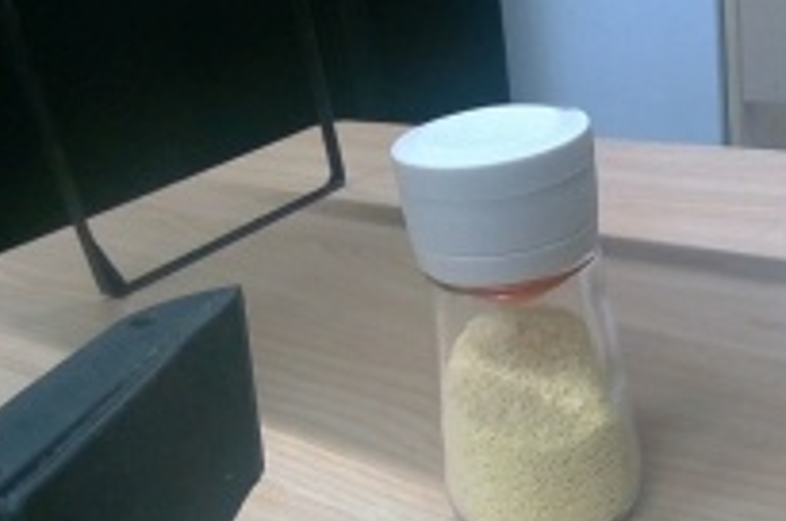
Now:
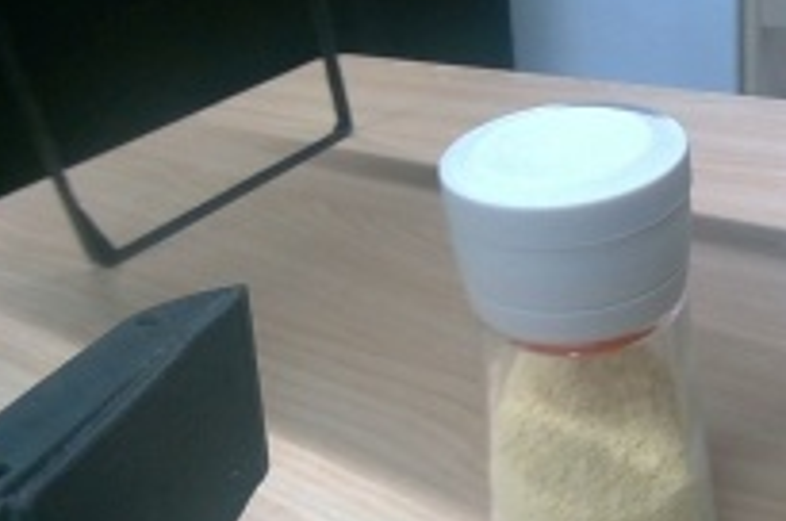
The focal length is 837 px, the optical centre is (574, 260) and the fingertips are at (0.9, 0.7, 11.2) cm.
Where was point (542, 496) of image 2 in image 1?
[482, 431]
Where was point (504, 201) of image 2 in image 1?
[440, 164]
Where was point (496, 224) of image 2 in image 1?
[434, 183]
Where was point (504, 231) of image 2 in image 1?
[440, 189]
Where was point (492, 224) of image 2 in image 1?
[431, 184]
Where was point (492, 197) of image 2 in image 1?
[431, 163]
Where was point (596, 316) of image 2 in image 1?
[515, 259]
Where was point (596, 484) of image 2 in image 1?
[527, 420]
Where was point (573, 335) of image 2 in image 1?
[497, 277]
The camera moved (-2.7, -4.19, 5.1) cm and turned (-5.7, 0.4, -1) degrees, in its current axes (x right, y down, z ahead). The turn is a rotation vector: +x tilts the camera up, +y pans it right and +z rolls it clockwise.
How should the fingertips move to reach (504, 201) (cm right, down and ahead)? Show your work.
Match in image 1: (440, 164)
Lens distortion: small
With the camera's turn undone = (440, 164) rotated by (5.7, -0.4, 1) degrees = (434, 76)
Disparity in y = 76 - 201 = -125 px
Pixels from centre = 76 - 260 = -184 px
Depth = (focal length × move down - pixels from centre × move ahead) / disparity = (837 × (-4.19) - (-184) × 5.1) / (-125) = (-3507.03 - (-938.4)) / (-125) = -2568.63 / (-125) = 20.5 cm
Right of the camera = (x - centre x) × depth / focal length = (504 - 574) × 20.5 / 837 = -1.7 cm
Down from the camera = (y - centre y) × depth / focal length = (201 - 260) × 20.5 / 837 = -1.4 cm
Offset = (right, down, depth) - fingertips = (-1.7, -1.4, 20.5) - (0.9, 0.7, 11.2) = (-2.6, -2.1, 9.3) cm
Would the fingertips close on that exact spot? no
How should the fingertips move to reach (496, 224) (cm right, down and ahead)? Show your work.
Match in image 1: (434, 183)
Lens distortion: small
With the camera's turn undone = (434, 183) rotated by (5.7, -0.4, 1) degrees = (428, 95)
Disparity in y = 95 - 224 = -129 px
Pixels from centre = 95 - 260 = -165 px
Depth = (focal length × move down - pixels from centre × move ahead) / disparity = (837 × (-4.19) - (-165) × 5.1) / (-129) = (-3507.03 - (-841.5)) / (-129) = -2665.53 / (-129) = 20.7 cm
Right of the camera = (x - centre x) × depth / focal length = (496 - 574) × 20.7 / 837 = -1.9 cm
Down from the camera = (y - centre y) × depth / focal length = (224 - 260) × 20.7 / 837 = -0.9 cm
Offset = (right, down, depth) - fingertips = (-1.9, -0.9, 20.7) - (0.9, 0.7, 11.2) = (-2.8, -1.6, 9.5) cm
Would the fingertips close on that exact spot? no
